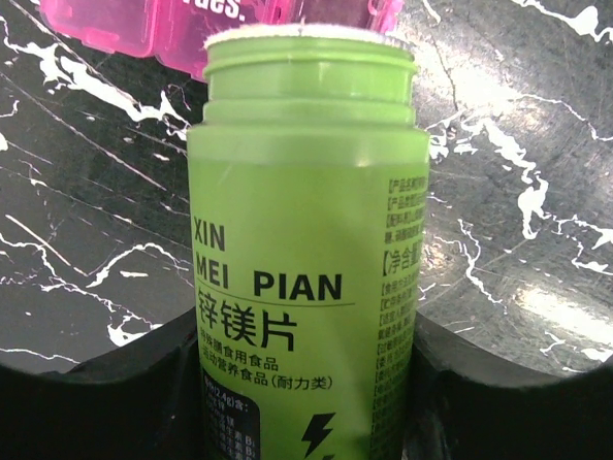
From the camera's viewpoint, the closer of point 544,216 and point 297,208 is point 297,208.
Comparing how far point 578,25 and point 275,378 are from the camera, the farther is point 578,25.
Seen from the camera, point 512,209 lies at a depth of 144 mm.
The straight-line distance between point 316,240 and point 117,325 is 142 mm.
Point 117,325 has a depth from the camera of 173 mm.
